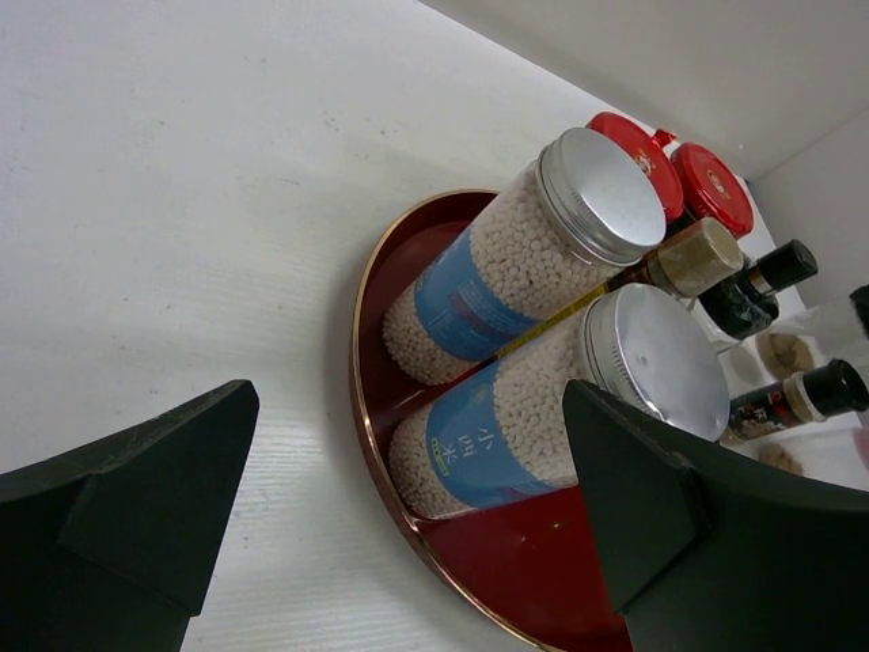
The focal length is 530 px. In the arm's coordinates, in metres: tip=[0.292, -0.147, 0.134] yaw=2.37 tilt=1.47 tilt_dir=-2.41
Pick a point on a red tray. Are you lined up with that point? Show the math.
Red tray: at (520, 560)
Going straight down, the gripper lands at: (270, 495)
Offset right in the picture ≈ 0.141 m
Offset up in the picture ≈ -0.015 m
Picture right, in the arm's axes = (cos(yaw), sin(yaw)) = (cos(2.37), sin(2.37)) = (-0.717, 0.697)
Picture up, in the arm's axes = (-sin(yaw), cos(yaw)) = (-0.697, -0.717)
Move = offset right × picture right + offset up × picture up = 0.141 × (-0.717, 0.697) + (-0.015) × (-0.697, -0.717) = (-0.091, 0.109) m
Goal = tip + move = (0.292, -0.147) + (-0.091, 0.109) = (0.201, -0.038) m
Distance to move = √((-0.091)² + 0.109²) = 0.142 m
Lined up (within 0.02 m)? 0.142 ≥ 0.02, so no
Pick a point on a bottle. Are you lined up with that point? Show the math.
Bottle: at (831, 390)
Going straight down, the gripper lands at: (270, 495)
Offset right in the picture ≈ 0.371 m
Offset up in the picture ≈ 0.107 m
Picture right, in the arm's axes = (cos(yaw), sin(yaw)) = (cos(2.37), sin(2.37)) = (-0.717, 0.697)
Picture up, in the arm's axes = (-sin(yaw), cos(yaw)) = (-0.697, -0.717)
Move = offset right × picture right + offset up × picture up = 0.371 × (-0.717, 0.697) + 0.107 × (-0.697, -0.717) = (-0.341, 0.182) m
Goal = tip + move = (0.292, -0.147) + (-0.341, 0.182) = (-0.049, 0.035) m
Distance to move = √((-0.341)² + 0.182²) = 0.387 m
Lined up (within 0.02 m)? 0.387 ≥ 0.02, so no
